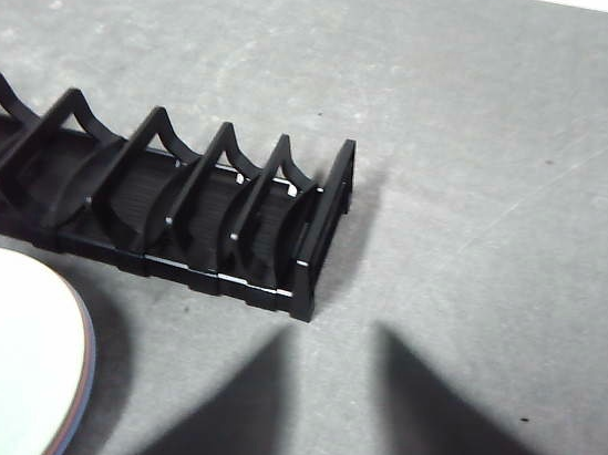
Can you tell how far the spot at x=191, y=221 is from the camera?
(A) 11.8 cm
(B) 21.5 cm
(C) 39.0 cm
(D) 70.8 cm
C
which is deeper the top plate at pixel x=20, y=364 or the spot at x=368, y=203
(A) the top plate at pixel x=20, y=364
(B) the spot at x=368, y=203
B
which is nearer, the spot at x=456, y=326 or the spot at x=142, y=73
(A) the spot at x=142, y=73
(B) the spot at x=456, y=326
B
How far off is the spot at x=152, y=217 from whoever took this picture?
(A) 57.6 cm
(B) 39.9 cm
B
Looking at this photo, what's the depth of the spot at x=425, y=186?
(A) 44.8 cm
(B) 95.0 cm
A
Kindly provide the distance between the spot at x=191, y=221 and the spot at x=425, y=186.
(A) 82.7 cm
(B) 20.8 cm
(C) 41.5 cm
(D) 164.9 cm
B
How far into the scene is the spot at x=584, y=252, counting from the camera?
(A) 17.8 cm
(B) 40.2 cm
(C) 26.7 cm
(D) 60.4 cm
B
